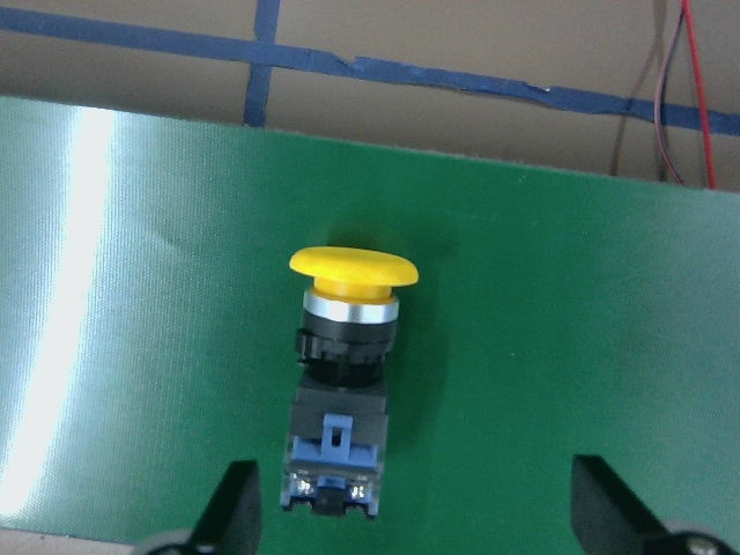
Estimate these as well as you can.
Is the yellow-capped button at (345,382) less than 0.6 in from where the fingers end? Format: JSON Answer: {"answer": false}
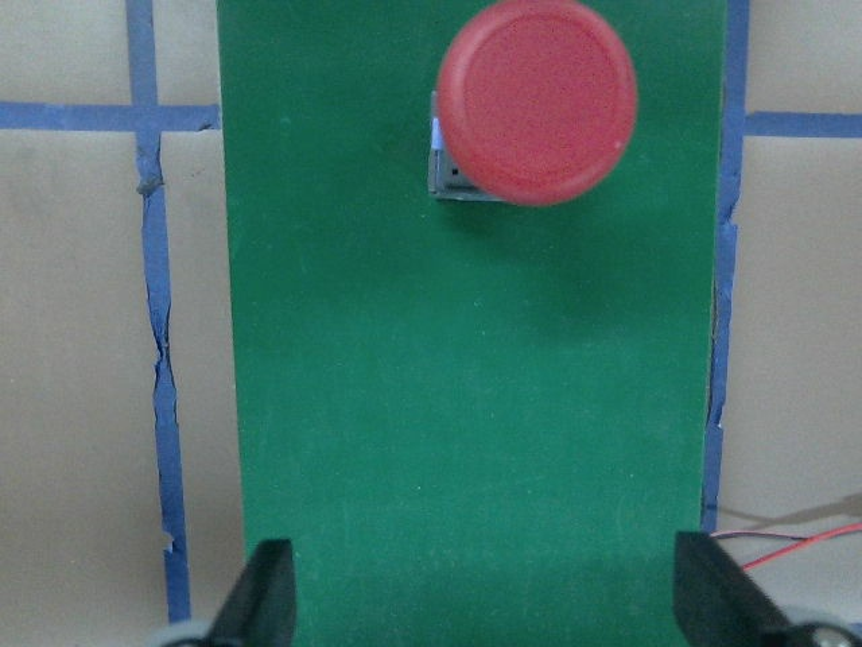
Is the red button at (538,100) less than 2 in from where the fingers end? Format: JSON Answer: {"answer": false}
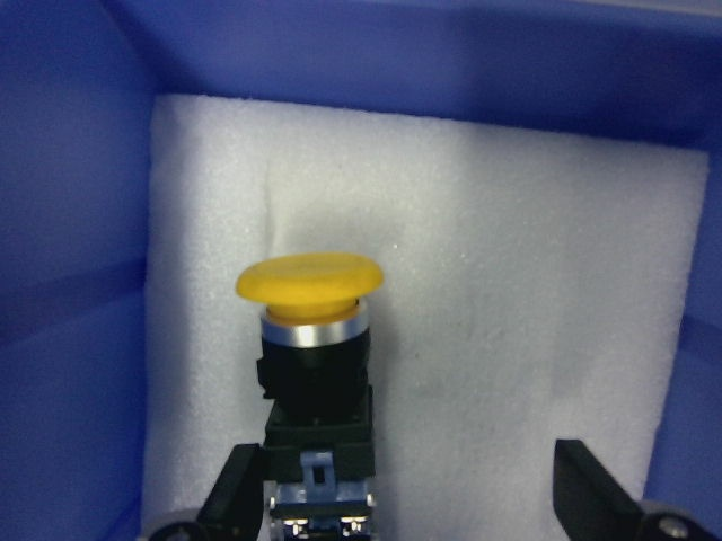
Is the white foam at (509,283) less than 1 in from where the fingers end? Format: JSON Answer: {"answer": false}
